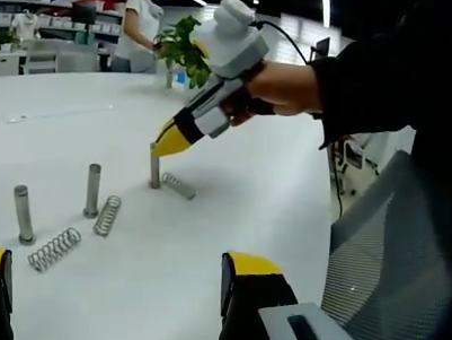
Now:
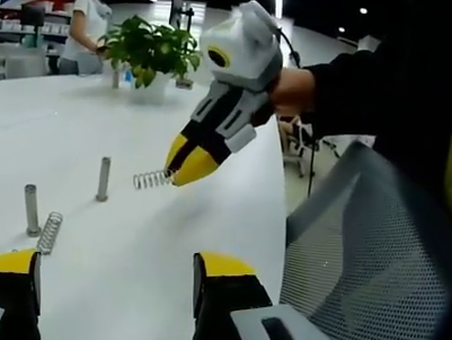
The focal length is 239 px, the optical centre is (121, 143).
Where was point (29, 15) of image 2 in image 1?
[80, 13]
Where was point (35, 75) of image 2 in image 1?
[86, 70]
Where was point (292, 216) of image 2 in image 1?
[336, 223]
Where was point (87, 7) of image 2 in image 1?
[139, 6]
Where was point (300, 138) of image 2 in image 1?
[344, 154]
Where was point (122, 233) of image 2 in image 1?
[177, 222]
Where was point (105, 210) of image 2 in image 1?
[158, 198]
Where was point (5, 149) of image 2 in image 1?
[60, 135]
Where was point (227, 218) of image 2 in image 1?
[276, 218]
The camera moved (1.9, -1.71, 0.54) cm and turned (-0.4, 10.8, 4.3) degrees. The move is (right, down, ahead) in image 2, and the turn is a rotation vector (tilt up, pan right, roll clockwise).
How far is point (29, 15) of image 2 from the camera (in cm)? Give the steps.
Match in image 1: (80, 13)
Lens distortion: too large to triangulate
Depth ≈ 354.8 cm
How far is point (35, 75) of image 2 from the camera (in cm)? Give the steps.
Match in image 1: (86, 70)
Lens distortion: too large to triangulate
Depth ≈ 272.3 cm
